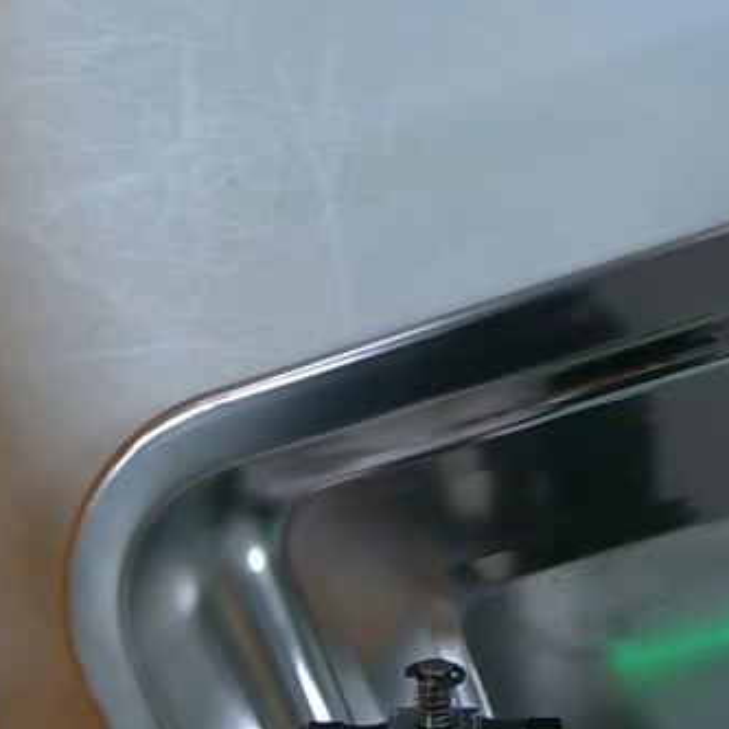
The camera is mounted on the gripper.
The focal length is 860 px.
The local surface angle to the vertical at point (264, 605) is 69°.
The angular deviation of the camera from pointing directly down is 16°.
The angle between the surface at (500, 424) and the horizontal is 12°.
